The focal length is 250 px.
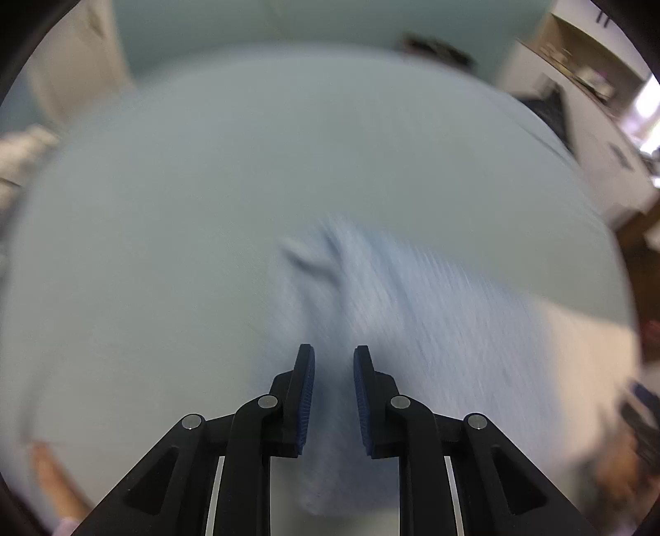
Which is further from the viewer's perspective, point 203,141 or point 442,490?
point 203,141

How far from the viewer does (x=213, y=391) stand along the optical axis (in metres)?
0.134

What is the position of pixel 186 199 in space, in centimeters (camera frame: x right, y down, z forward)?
(-12.5, -7.2, 18.4)

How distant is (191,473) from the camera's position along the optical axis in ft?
0.152

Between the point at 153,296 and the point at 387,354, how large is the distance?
16.6 cm

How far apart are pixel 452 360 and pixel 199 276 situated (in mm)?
183

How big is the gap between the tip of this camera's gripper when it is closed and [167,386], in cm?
11.2

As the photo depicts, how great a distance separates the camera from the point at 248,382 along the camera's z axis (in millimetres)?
138

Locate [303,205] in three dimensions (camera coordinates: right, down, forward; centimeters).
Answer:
(-2.2, -6.0, 18.8)

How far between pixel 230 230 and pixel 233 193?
0.120 feet

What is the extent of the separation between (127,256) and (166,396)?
11.8 cm

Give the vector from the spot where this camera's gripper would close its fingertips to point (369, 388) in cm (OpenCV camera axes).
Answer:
(1.5, 0.7, -3.7)

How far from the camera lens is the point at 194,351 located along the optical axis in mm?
142

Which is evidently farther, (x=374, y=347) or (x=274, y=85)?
(x=274, y=85)

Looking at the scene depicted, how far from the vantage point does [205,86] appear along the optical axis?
261 mm

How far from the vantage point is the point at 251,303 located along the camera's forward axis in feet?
0.516

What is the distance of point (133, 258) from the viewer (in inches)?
6.30

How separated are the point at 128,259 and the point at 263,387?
0.152m

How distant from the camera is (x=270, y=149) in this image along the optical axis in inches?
8.25

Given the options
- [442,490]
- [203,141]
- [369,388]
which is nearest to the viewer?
[442,490]

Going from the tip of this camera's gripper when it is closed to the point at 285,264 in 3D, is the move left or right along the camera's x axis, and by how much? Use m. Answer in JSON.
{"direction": "left", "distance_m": 0.031}

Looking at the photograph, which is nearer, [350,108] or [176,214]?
[176,214]

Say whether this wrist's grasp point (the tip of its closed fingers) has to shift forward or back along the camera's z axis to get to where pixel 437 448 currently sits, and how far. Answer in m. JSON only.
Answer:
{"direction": "back", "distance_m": 0.074}

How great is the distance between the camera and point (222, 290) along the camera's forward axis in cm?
15.9

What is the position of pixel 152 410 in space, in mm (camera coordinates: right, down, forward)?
(-118, 83, 120)

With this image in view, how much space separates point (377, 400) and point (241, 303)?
10.8 cm

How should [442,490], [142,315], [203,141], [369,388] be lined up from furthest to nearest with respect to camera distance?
1. [203,141]
2. [142,315]
3. [369,388]
4. [442,490]
